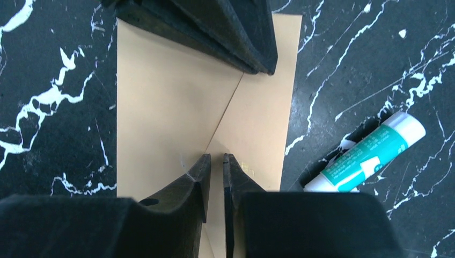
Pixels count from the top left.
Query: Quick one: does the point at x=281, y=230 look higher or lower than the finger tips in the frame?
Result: Lower.
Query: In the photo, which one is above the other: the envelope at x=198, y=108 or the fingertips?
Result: The envelope at x=198, y=108.
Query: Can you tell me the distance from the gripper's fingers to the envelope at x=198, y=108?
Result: 3.4 centimetres.
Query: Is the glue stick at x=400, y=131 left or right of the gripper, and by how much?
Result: 10.7 centimetres right.
